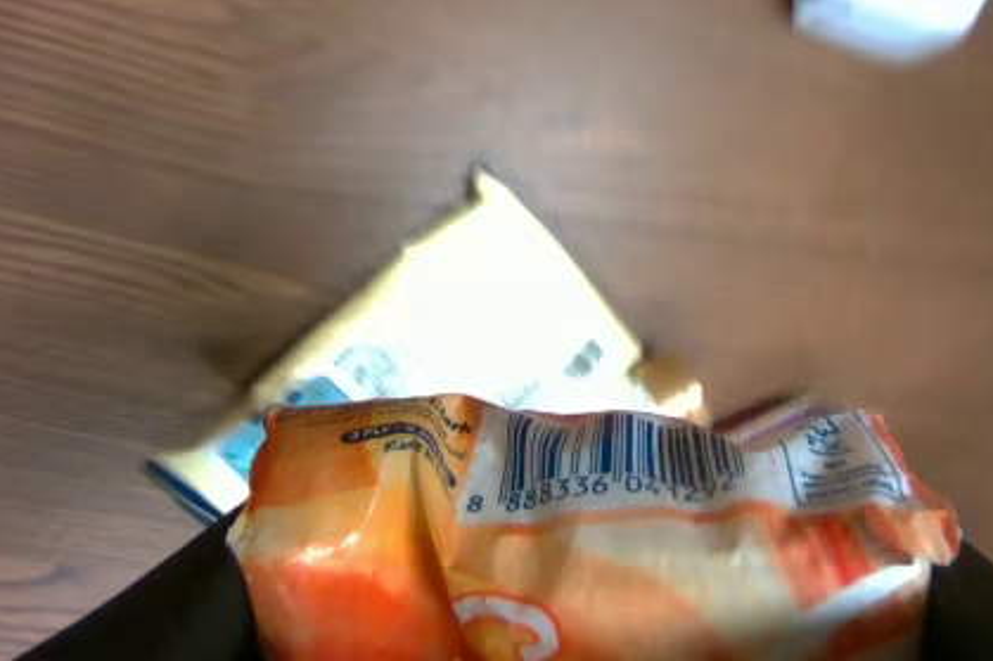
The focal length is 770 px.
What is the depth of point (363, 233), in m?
0.402
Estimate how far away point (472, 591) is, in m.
0.068
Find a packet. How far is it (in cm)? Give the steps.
Location: (463, 529)
Edges: (231, 528), (956, 528)
Size in pixels = 956 − 231 = 725 px
Real size ≈ 6.8 cm
Distance from the camera = focal length × real size ÷ size in pixels = 770 × 6.8 ÷ 725 = 7.2 cm
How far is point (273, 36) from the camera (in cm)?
38.5
